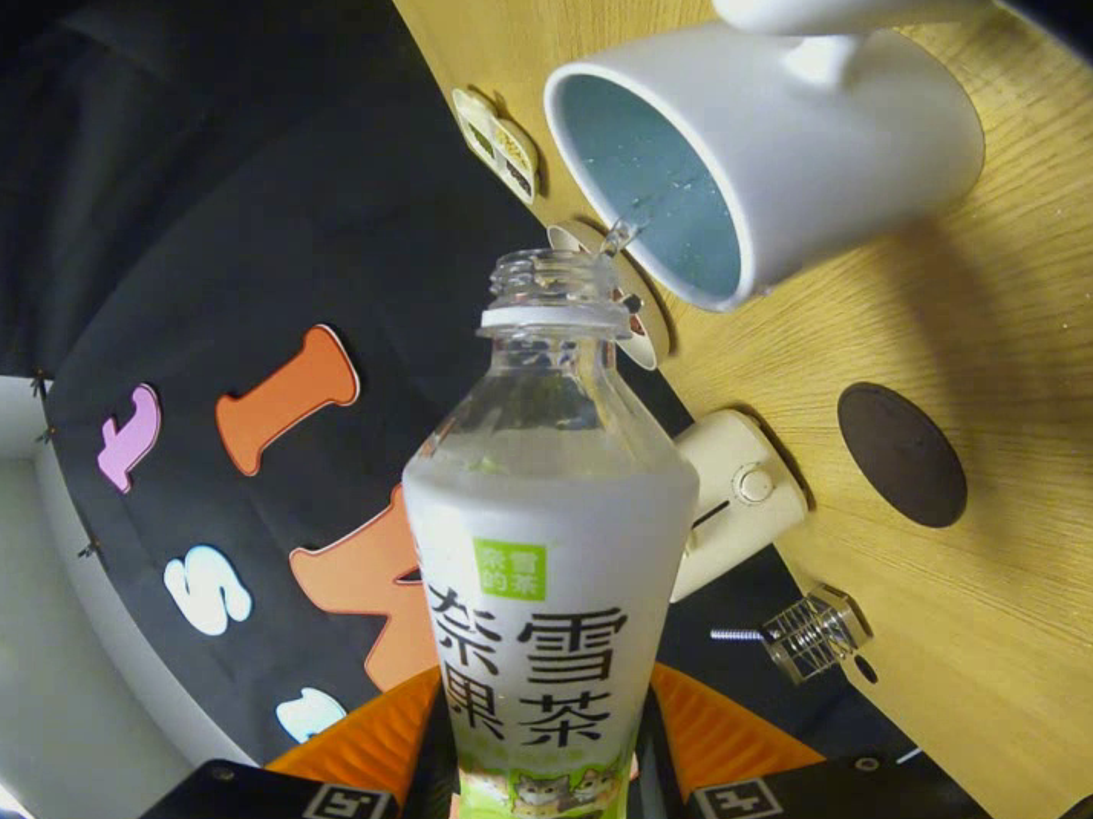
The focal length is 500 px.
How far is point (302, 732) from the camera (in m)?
0.787
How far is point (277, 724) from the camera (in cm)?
79.8
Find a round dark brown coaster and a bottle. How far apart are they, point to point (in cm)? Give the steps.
Round dark brown coaster: pixel (896, 443), depth ~ 24.4 cm
Bottle: pixel (550, 478), depth ~ 7.8 cm
Offset across the image ~ 20.6 cm
Depth offset = 24.4 - 7.8 = 16.6 cm
Straight-line distance = sqrt(offset across the image**2 + depth offset**2) = sqrt(20.6**2 + 16.6**2) = 26.5 cm
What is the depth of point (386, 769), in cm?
8.0
